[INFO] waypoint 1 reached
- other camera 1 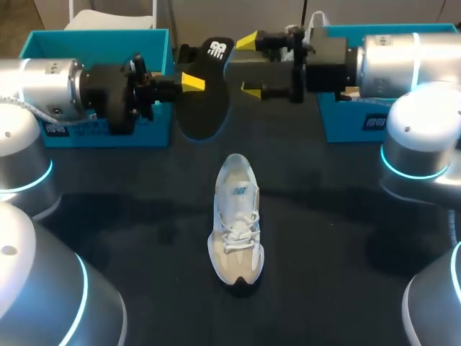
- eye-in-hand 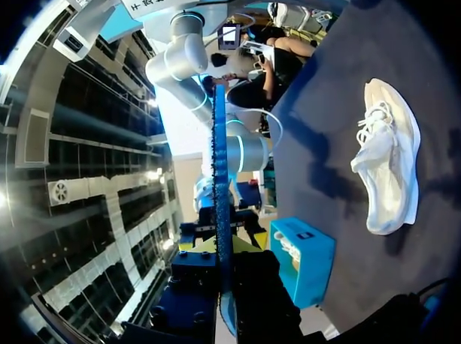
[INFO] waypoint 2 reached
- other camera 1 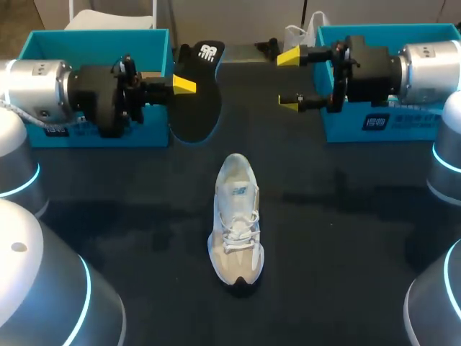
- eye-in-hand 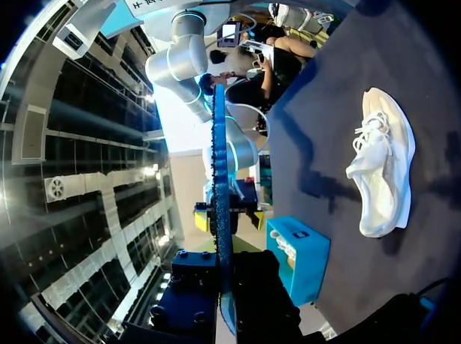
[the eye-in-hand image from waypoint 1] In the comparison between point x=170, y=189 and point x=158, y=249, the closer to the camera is point x=158, y=249.
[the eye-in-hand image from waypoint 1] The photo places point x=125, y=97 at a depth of 4.44 m.
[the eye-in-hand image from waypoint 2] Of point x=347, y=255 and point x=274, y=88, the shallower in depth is point x=347, y=255.
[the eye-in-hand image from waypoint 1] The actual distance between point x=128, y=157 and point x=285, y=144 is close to 5.69 m.
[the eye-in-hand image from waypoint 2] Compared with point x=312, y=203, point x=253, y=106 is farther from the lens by 0.84 m.
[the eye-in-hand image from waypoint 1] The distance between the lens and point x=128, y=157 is 4.90 m.
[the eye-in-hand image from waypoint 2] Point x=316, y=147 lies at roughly 0.52 m from the camera.
